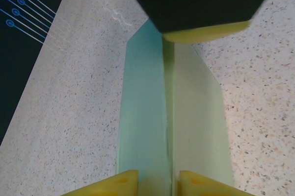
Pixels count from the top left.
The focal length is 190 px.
How much higher or lower than the tool line is the folded strip near (148, 116), as seen by the wrist camera, in m?
0.023 m up

What advance is still needed to bring the fingertips level with the folded strip near (148, 116), in m?
approx. 0.022 m

